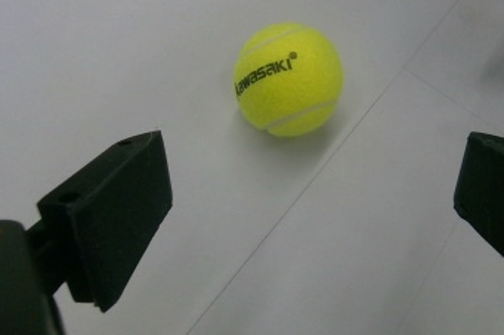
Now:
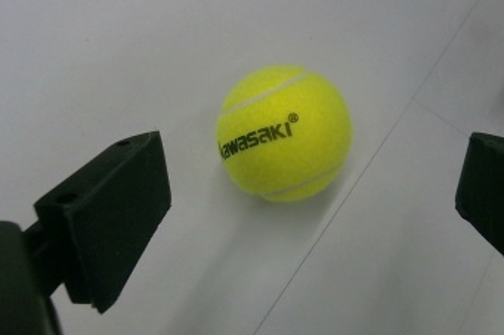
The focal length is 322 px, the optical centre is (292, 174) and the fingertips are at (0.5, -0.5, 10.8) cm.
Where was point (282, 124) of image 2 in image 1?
[284, 60]
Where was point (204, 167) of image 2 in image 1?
[223, 115]
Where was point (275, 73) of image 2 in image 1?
[281, 25]
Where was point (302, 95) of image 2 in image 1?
[301, 39]
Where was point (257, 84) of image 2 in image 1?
[267, 33]
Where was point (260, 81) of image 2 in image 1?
[269, 31]
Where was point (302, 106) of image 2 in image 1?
[300, 48]
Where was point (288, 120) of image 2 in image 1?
[289, 57]
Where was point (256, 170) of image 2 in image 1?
[263, 98]
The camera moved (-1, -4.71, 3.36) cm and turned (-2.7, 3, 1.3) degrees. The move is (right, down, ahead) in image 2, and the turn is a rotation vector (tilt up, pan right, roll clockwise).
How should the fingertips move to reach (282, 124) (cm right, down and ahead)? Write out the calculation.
Same point in image 1: (284, 60)
Lens distortion: small
Without the rotation = (284, 60) rotated by (2.7, -3, -1.3) degrees = (264, 43)
Disparity in y = 43 - 124 = -81 px
Pixels from centre = 43 - 174 = -131 px
Depth = (focal length × move down - pixels from centre × move ahead) / disparity = (322 × (-4.71) - (-131) × 3.36) / (-81) = (-1516.62 - (-440.16)) / (-81) = -1076.46 / (-81) = 13.3 cm
Right of the camera = (x - centre x) × depth / focal length = (282 - 292) × 13.3 / 322 = -0.4 cm
Down from the camera = (y - centre y) × depth / focal length = (124 - 174) × 13.3 / 322 = -2.1 cm
From the fingertips = (right, down, depth) - fingertips = (-0.4, -2.1, 13.3) - (0.5, -0.5, 10.8) = (-0.9, -1.6, 2.5) cm
Between the fingers? no
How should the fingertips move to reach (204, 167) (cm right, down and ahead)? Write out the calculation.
Same point in image 1: (223, 115)
Lens distortion: small
Without the rotation = (223, 115) rotated by (2.7, -3, -1.3) degrees = (203, 100)
Disparity in y = 100 - 167 = -67 px
Pixels from centre = 100 - 174 = -74 px
Depth = (focal length × move down - pixels from centre × move ahead) / disparity = (322 × (-4.71) - (-74) × 3.36) / (-67) = (-1516.62 - (-248.64)) / (-67) = -1267.98 / (-67) = 18.9 cm
Right of the camera = (x - centre x) × depth / focal length = (204 - 292) × 18.9 / 322 = -5.2 cm
Down from the camera = (y - centre y) × depth / focal length = (167 - 174) × 18.9 / 322 = -0.4 cm
From the fingertips = (right, down, depth) - fingertips = (-5.2, -0.4, 18.9) - (0.5, -0.5, 10.8) = (-5.7, 0.1, 8.1) cm
Between the fingers? no
